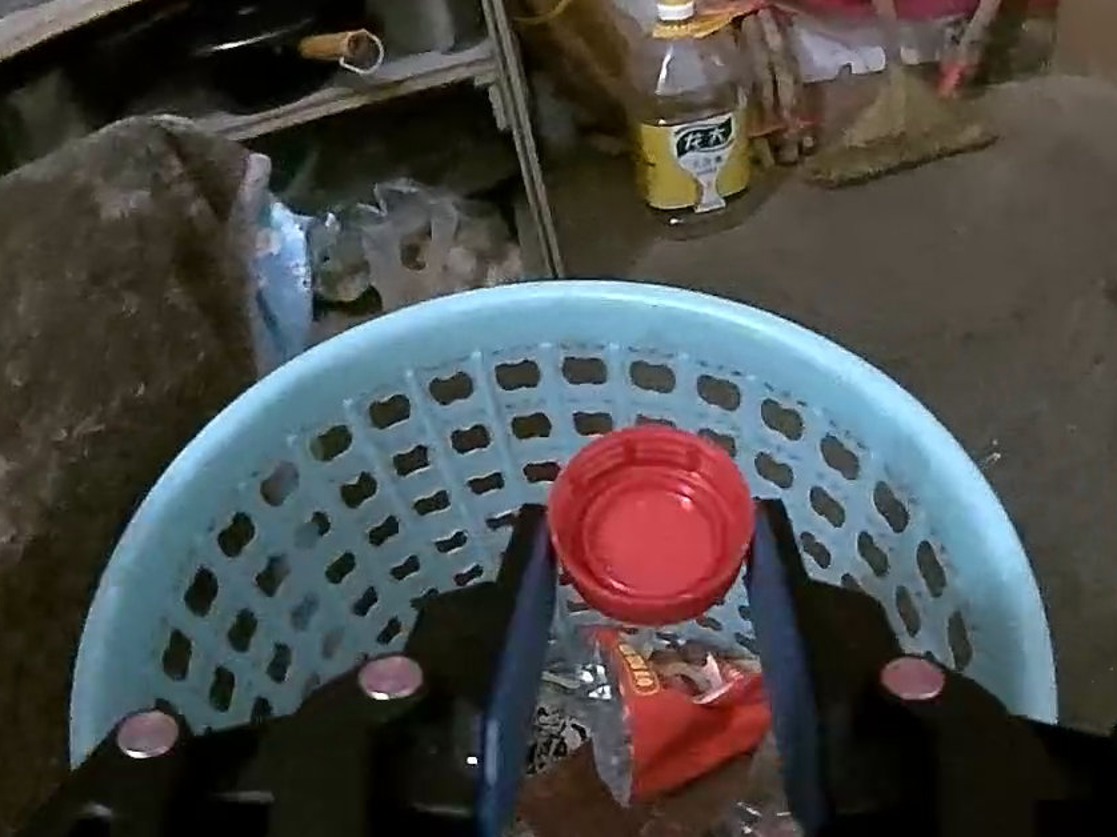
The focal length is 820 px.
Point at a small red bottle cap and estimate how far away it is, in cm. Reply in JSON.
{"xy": [647, 515], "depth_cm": 12.4}
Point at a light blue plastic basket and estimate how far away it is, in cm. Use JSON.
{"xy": [359, 484], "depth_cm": 27.8}
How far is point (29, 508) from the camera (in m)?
0.221
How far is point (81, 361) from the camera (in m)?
0.285
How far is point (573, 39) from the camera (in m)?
1.073
